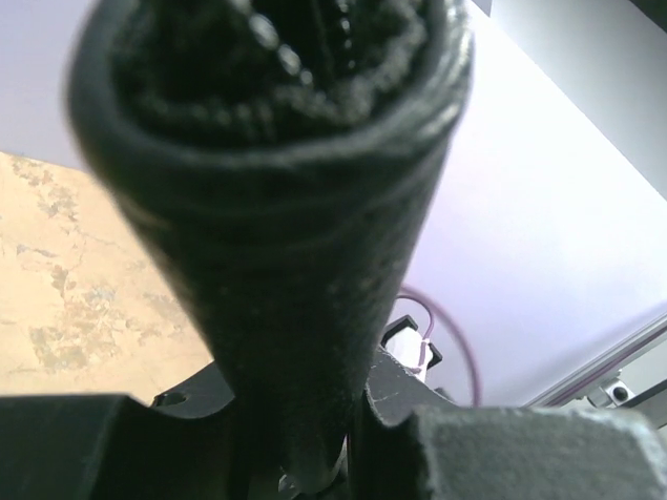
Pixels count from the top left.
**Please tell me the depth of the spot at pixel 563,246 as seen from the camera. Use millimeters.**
794 millimeters

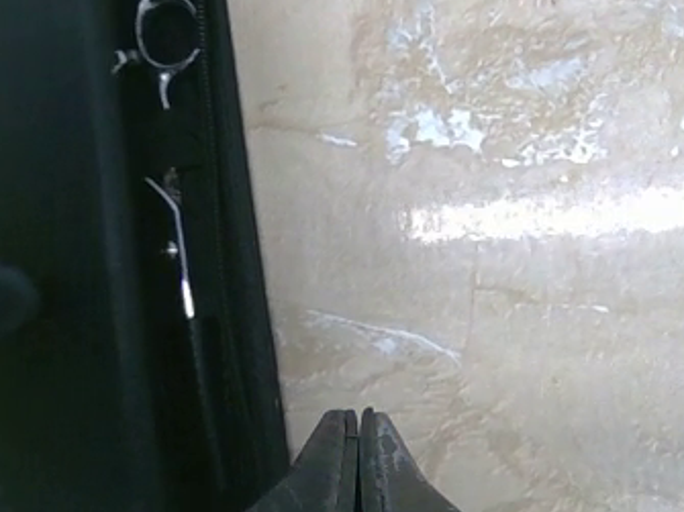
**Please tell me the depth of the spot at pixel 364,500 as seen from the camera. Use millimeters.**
98 millimeters

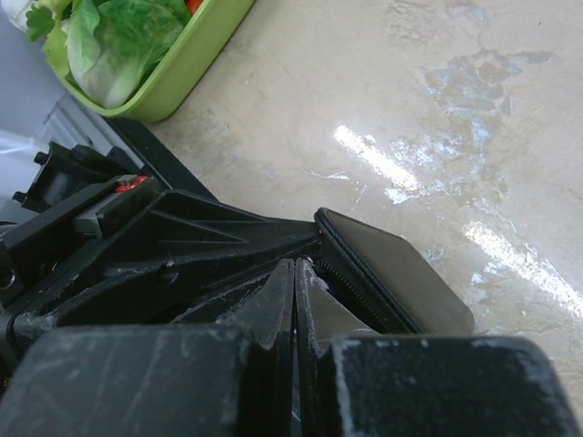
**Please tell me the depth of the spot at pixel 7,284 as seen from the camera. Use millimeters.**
101 millimeters

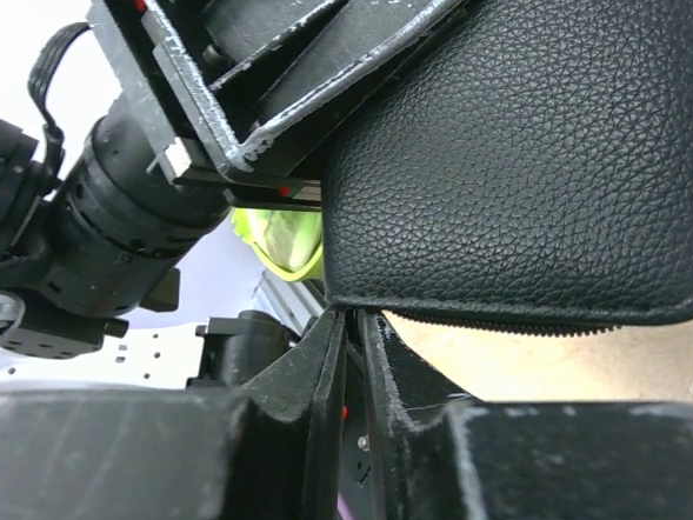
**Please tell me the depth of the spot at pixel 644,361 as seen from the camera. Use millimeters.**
255 millimeters

